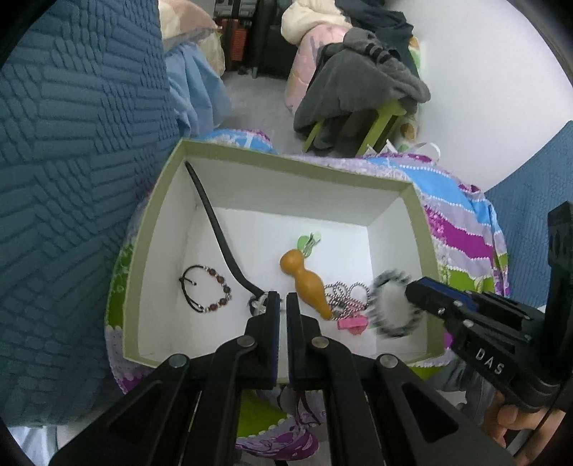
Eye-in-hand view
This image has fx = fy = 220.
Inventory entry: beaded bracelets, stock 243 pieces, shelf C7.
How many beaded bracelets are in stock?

243 pieces

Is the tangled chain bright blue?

No, the tangled chain is silver.

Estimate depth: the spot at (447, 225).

About 371 millimeters.

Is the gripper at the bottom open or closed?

Its fingers are nearly closed, with only a narrow gap between them.

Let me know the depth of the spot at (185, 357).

I'd estimate 66 millimeters.

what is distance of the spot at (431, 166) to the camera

Estimated at 399 millimeters.

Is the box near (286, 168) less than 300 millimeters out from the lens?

Yes.

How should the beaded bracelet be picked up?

Gently, without pulling on the beads.

